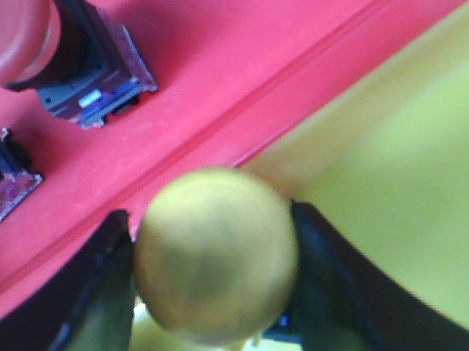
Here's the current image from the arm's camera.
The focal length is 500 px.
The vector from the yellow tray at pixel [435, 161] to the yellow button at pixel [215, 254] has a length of 4.0 in.
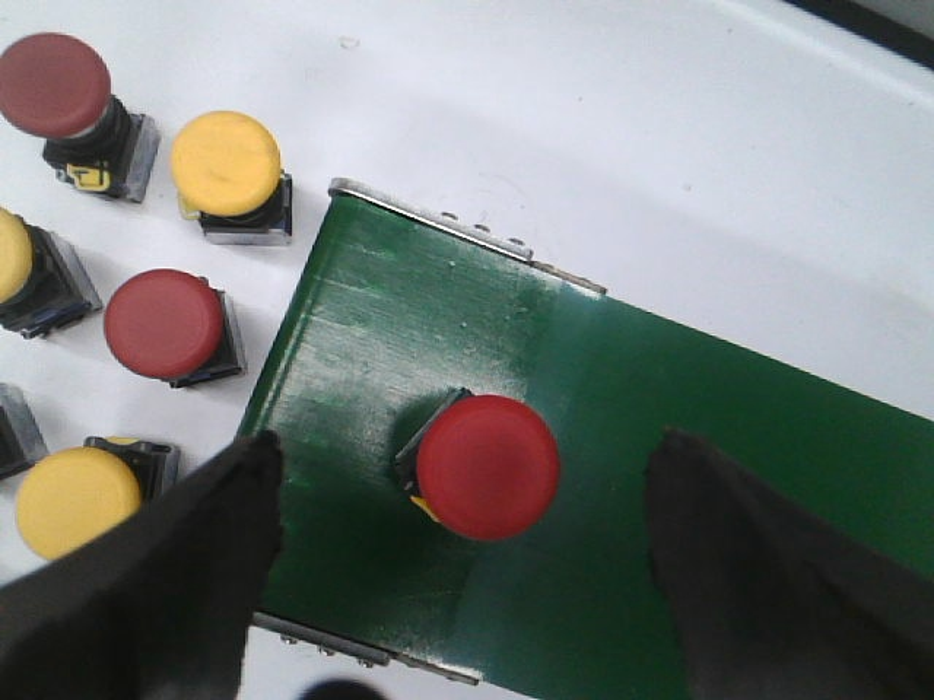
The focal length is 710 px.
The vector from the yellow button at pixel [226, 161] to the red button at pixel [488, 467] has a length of 5.8 in.
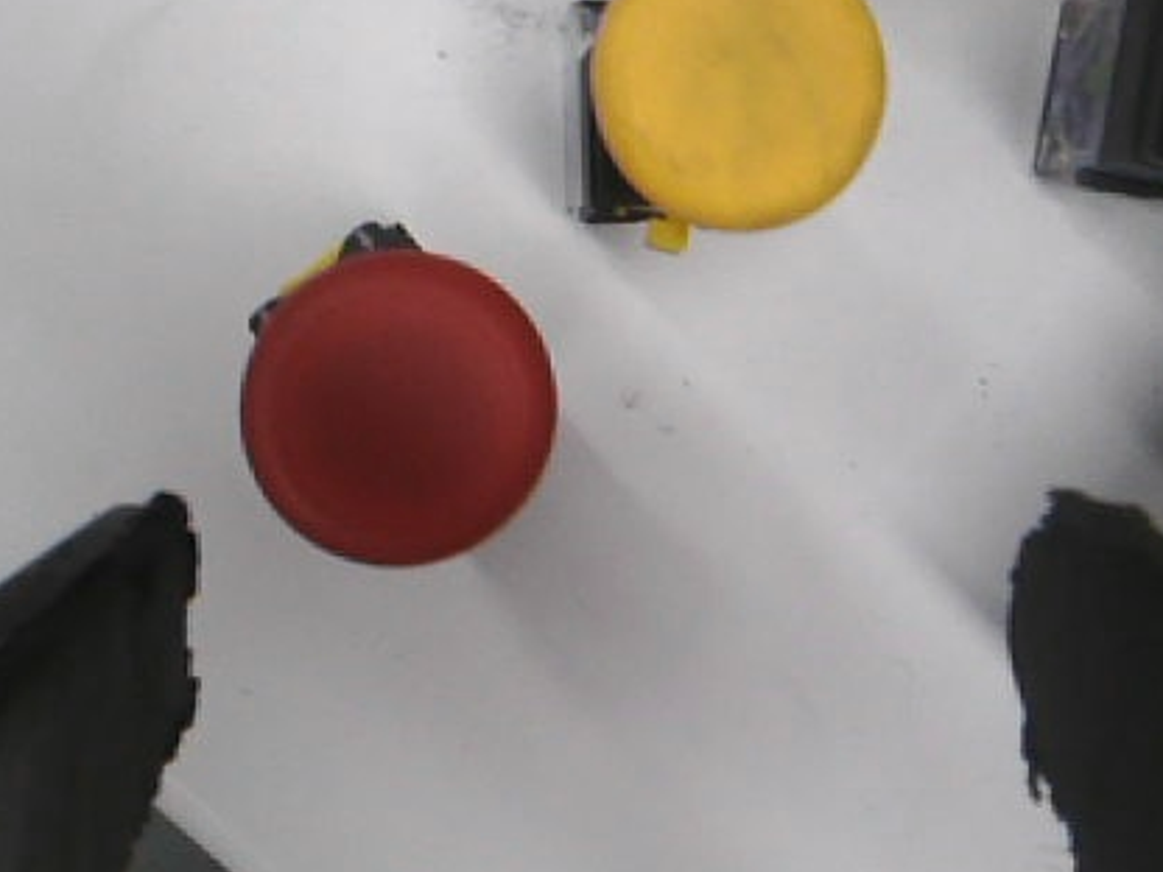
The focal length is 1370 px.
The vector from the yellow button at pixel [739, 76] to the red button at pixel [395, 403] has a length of 2.3 in.
